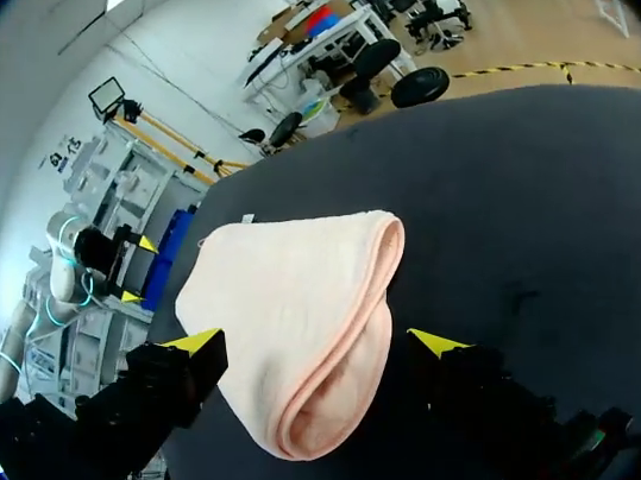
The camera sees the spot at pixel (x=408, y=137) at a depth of 0.23 metres.
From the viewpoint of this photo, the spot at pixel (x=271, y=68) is 1.66 metres away.
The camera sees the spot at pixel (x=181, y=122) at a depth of 1.83 metres.
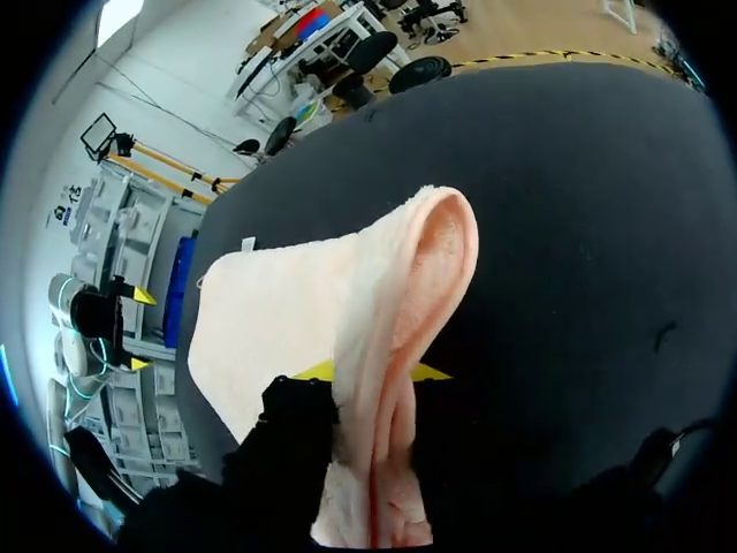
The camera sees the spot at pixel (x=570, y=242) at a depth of 0.08 metres.
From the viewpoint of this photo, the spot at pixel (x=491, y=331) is 0.10 metres away.
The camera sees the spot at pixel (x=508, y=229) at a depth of 0.11 metres.
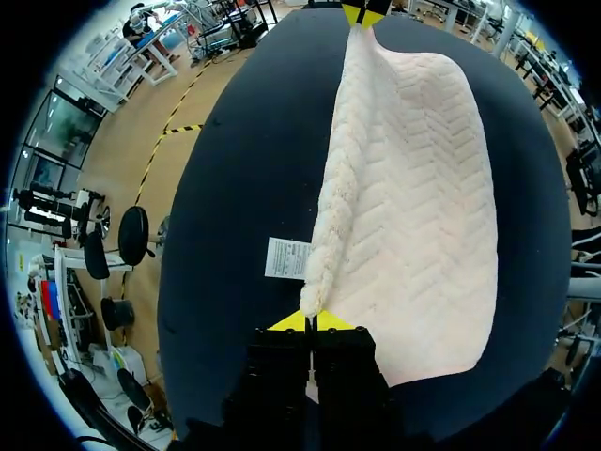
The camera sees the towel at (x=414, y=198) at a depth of 0.16 metres.
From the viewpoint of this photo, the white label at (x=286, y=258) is 0.17 metres away.
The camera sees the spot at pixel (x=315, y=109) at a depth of 0.19 metres.
